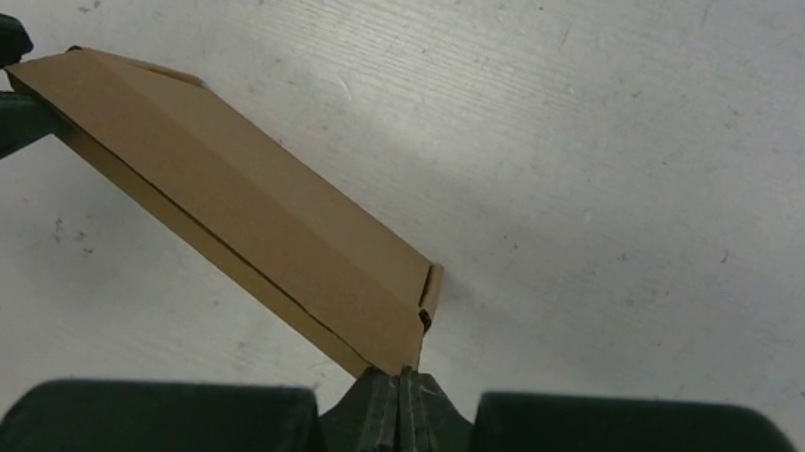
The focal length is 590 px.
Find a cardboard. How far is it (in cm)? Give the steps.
Location: (356, 289)
Endpoints: (57, 56), (421, 340)
Apparent span = √((421 − 57)² + (340 − 56)²) = 462 px
True span ≈ 13.3 cm
Distance = focal length × true span / apparent span = 590 × 13.3 / 462 = 17.0 cm
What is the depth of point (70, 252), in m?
0.256
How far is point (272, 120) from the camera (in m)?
0.243
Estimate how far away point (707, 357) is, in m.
0.222
